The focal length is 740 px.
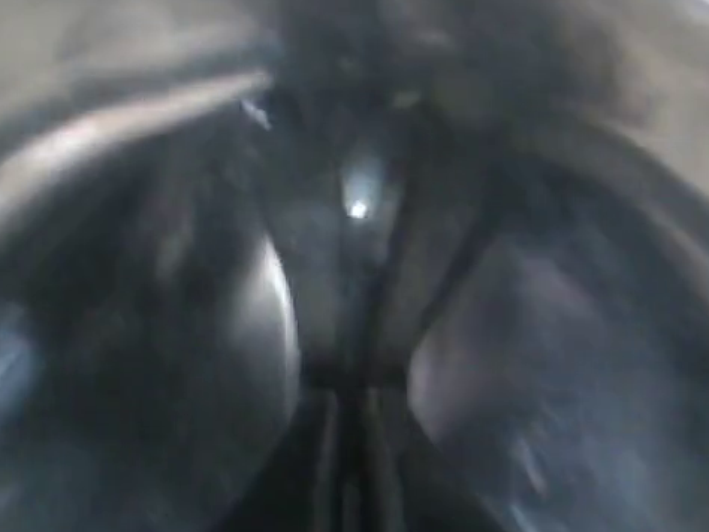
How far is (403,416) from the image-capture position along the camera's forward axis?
4.22 inches

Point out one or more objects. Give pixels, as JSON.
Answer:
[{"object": "steel bowl", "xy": [74, 414]}]

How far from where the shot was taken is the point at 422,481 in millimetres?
88

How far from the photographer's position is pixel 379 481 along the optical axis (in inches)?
3.52

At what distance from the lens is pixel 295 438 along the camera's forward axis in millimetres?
98

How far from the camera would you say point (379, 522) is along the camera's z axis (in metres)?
0.08

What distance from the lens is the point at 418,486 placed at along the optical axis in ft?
0.28

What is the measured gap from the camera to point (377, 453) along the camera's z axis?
0.314 ft
